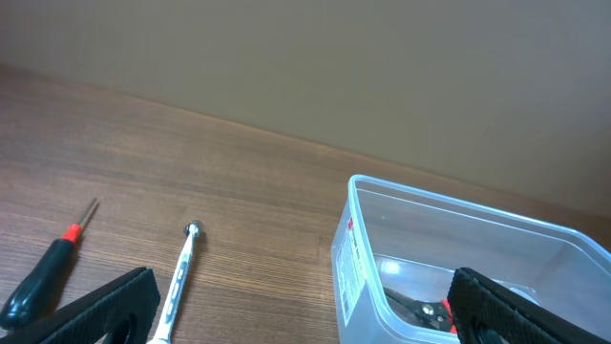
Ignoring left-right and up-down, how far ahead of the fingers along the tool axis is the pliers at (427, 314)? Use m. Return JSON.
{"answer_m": 0.143}
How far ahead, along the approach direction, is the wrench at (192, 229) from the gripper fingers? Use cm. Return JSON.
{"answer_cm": 18.2}
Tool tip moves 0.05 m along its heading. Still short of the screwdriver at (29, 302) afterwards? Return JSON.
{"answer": true}
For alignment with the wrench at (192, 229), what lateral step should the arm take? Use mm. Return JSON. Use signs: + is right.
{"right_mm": -114}
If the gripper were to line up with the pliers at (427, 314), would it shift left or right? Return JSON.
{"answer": "right"}
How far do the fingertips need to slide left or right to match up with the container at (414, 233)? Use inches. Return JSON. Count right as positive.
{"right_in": 5.1}
